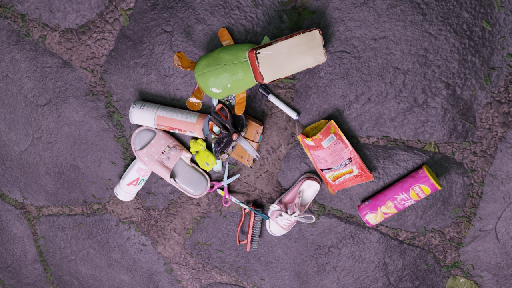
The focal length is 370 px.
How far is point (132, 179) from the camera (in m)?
1.095
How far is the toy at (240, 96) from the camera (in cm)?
90.6
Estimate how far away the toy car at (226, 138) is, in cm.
97.5
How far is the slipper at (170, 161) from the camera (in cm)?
106.5
